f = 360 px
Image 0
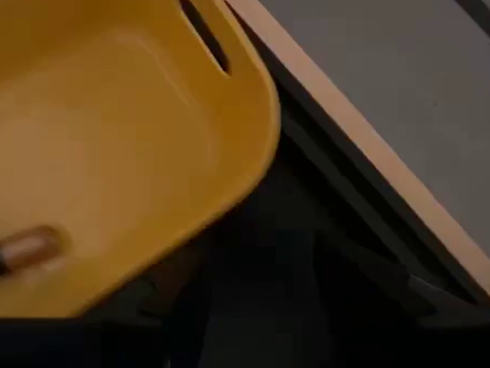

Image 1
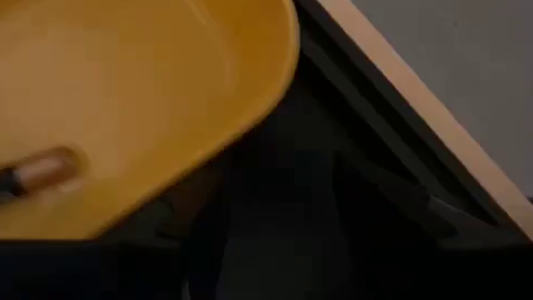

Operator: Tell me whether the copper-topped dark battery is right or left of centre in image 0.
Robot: Left
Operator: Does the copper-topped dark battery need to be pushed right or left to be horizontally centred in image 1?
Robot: Right
